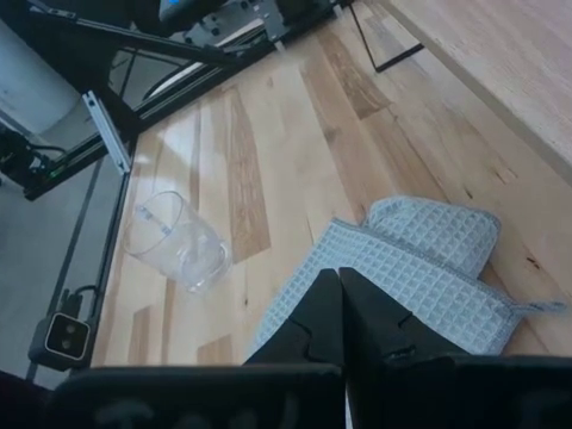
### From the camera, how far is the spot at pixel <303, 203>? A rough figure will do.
0.40 meters

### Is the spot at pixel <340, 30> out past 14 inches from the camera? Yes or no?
yes

